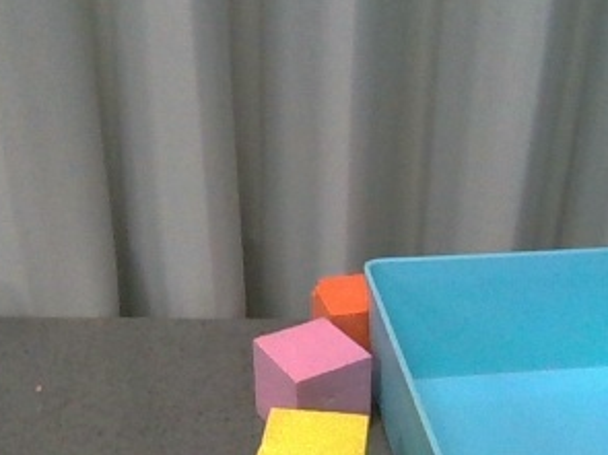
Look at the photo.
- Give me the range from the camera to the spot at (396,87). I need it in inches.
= 27.0
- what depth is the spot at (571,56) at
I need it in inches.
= 26.1
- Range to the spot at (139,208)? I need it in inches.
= 27.5
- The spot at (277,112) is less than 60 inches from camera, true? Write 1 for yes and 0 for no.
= 1
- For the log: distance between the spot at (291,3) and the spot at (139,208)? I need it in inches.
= 8.1
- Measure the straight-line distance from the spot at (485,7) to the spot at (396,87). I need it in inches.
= 3.6
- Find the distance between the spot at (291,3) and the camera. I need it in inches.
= 25.8
